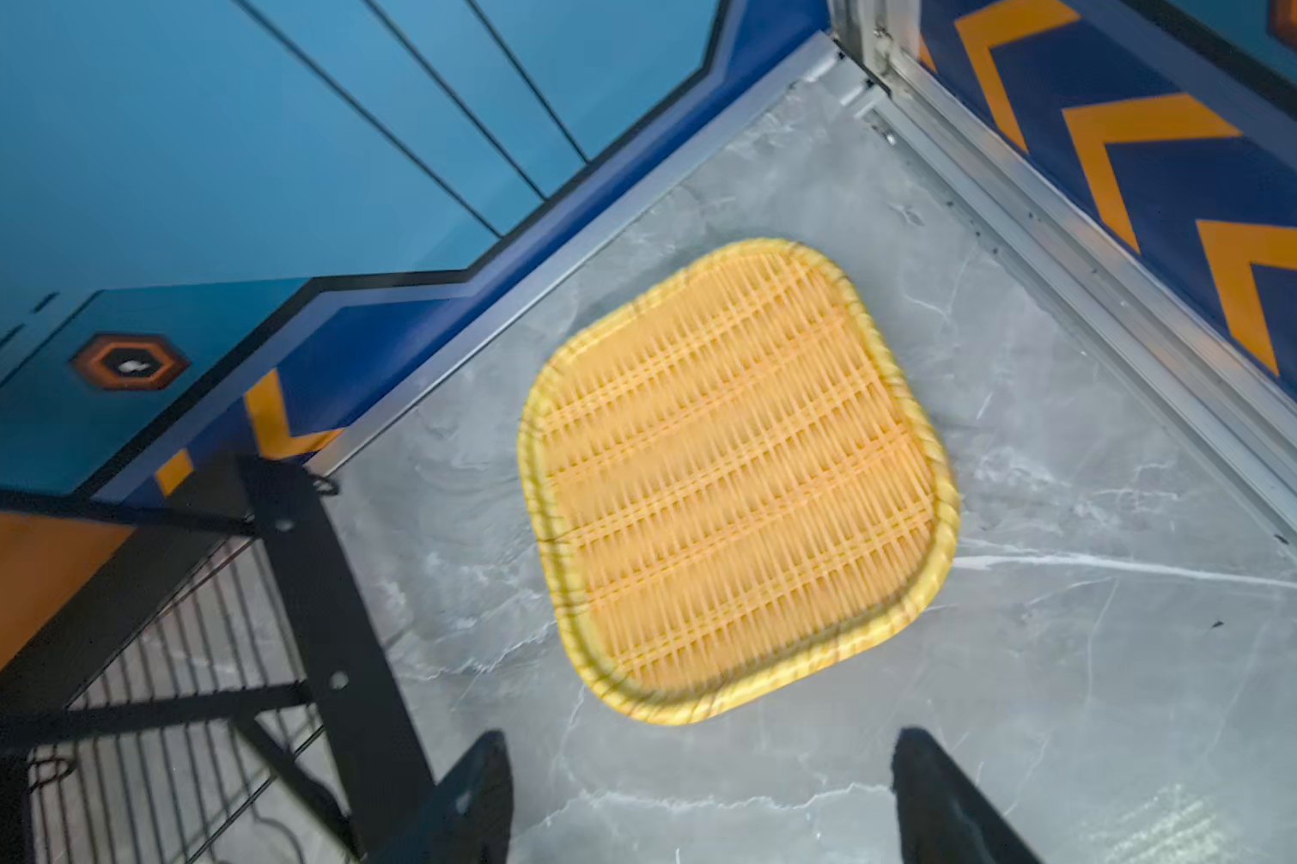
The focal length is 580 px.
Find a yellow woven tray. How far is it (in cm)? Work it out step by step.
Location: (735, 475)
Endpoints: (639, 298), (811, 672)
Span in pixels = sqrt((811 - 639)^2 + (672 - 298)^2) = 412 px
Actual span: about 20.1 cm
Depth = focal length * actual span / span in pixels = 580 * 20.1 / 412 = 28.3 cm
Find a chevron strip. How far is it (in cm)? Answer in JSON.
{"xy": [1239, 246], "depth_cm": 25.0}
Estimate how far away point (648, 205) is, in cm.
37.0
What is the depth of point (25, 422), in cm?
31.6
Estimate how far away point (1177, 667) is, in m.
0.230
